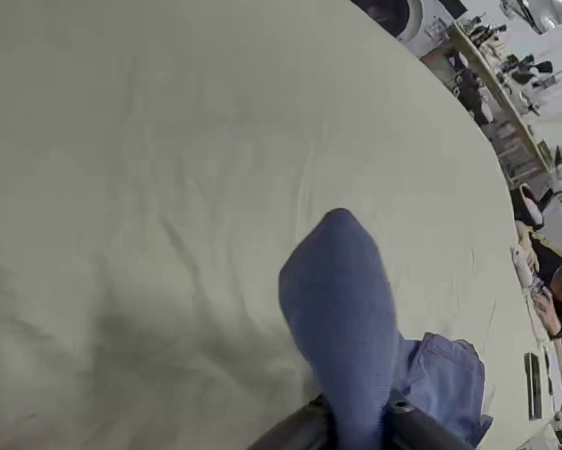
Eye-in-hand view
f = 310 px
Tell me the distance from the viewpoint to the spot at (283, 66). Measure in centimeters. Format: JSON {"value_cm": 40.2}
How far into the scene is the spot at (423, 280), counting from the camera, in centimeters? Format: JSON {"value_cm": 39.6}
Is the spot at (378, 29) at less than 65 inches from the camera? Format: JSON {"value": true}
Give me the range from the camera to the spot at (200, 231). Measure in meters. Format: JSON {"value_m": 0.244}
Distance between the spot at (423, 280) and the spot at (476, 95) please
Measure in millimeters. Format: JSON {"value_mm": 4460}
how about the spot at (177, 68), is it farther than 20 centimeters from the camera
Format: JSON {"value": true}
